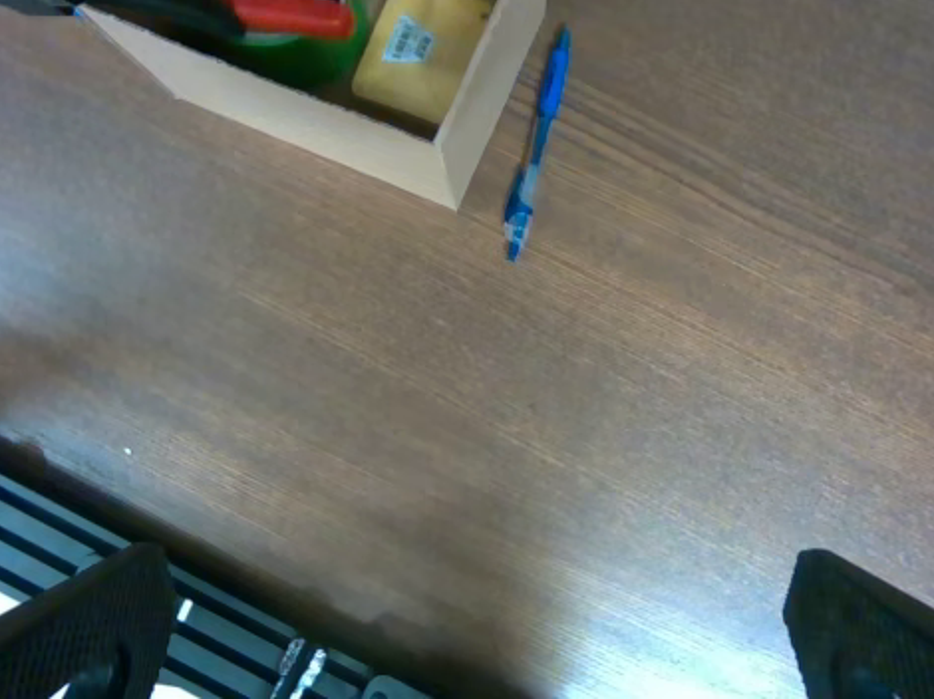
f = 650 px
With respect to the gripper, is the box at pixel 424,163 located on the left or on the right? left
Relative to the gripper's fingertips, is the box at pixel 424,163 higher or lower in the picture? higher
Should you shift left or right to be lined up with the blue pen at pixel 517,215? right
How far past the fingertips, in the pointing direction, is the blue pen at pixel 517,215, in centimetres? 30.5 centimetres
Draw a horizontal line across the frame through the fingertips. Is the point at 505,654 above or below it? below
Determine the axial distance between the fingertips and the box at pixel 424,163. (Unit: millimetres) 256 millimetres
